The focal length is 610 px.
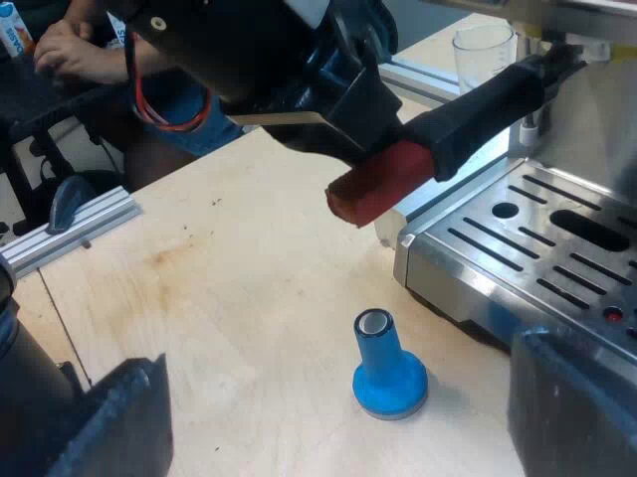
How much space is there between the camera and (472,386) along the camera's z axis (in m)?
0.40

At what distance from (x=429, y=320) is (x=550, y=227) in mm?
109

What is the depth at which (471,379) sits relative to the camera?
40.9cm

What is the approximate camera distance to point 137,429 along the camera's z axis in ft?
0.30

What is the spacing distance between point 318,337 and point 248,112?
0.26 meters

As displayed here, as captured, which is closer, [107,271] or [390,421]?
[390,421]

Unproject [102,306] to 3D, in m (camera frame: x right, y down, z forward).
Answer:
(-0.206, 0.052, 0.558)

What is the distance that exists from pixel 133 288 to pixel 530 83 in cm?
40.9

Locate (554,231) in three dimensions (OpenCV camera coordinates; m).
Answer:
(0.154, -0.013, 0.415)

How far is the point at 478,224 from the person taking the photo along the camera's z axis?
17.22 inches

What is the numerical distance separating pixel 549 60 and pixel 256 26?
16.1 cm

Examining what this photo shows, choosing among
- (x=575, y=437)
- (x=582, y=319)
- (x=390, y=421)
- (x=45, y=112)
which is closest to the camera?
(x=575, y=437)

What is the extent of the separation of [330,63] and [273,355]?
0.29m

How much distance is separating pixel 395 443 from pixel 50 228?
1.474 feet

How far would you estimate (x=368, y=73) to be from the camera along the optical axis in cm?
22.1

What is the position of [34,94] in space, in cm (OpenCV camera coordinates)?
(-58.1, -30.8, 121.7)

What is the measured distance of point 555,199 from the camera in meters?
0.44

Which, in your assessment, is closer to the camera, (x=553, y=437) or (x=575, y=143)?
(x=553, y=437)

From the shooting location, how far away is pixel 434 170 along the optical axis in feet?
0.90

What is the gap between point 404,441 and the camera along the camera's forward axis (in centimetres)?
38.5

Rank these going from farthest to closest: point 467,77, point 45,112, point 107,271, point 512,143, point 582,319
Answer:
point 45,112 > point 107,271 > point 467,77 > point 512,143 > point 582,319

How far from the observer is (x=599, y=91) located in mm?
396
